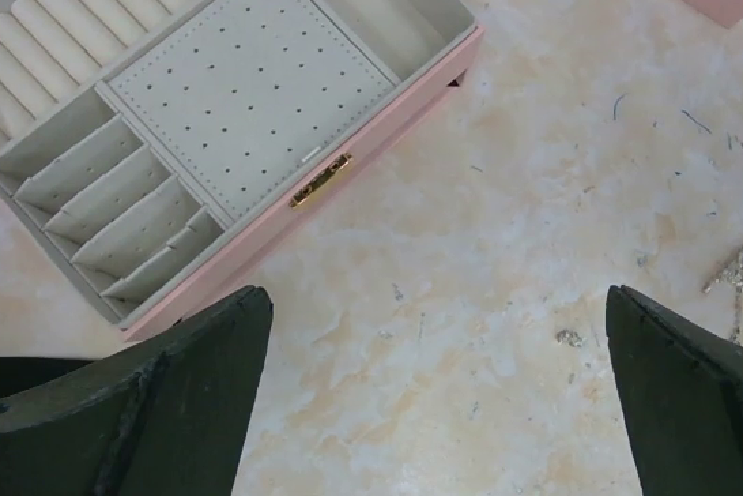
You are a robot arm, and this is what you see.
> which way to nudge the arm for the pink hinged box at <230, 90>, left or right
left
> Quick check: fingertips to the pink hinged box at <230, 90>, along the approach axis, how far in inches? Digits only.
6.0
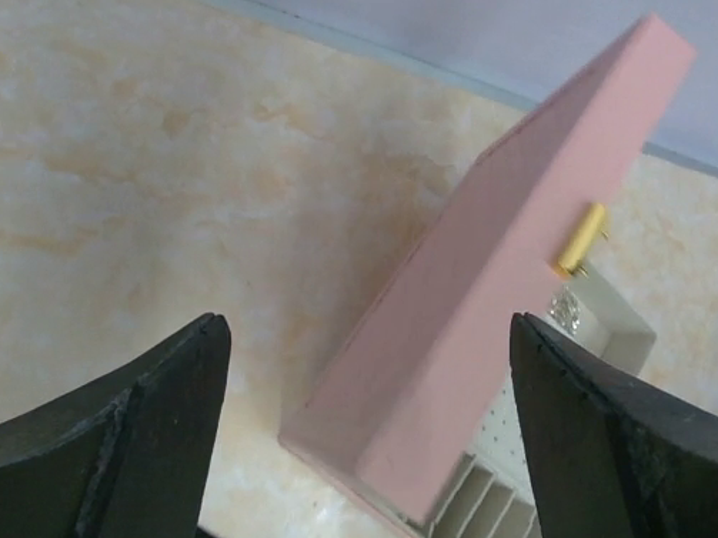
> which way to nudge the arm for the jewelry at <570, 311>, left or right
right
> Quick check: fingertips to the jewelry at <570, 311>, along the approach axis, how far in inches? Digits only.
8.2
